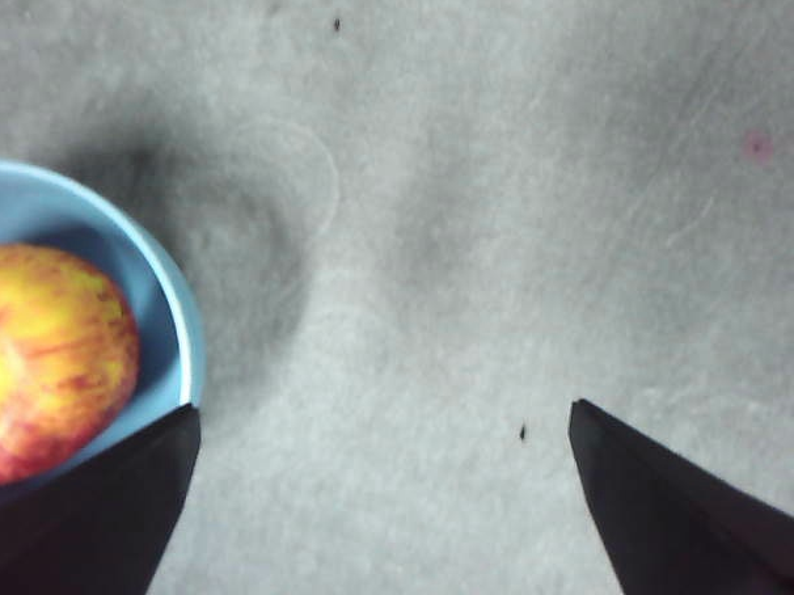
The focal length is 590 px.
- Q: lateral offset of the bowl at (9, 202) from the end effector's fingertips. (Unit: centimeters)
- That's 12.6cm left.
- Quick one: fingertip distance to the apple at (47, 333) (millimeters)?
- The fingertips are 105mm from the apple at (47, 333).
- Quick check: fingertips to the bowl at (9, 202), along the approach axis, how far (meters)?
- Approx. 0.089m.
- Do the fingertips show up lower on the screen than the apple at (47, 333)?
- Yes.
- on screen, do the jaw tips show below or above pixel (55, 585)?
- The jaw tips appear above pixel (55, 585) in the photo.
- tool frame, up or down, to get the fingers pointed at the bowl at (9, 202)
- It's up.
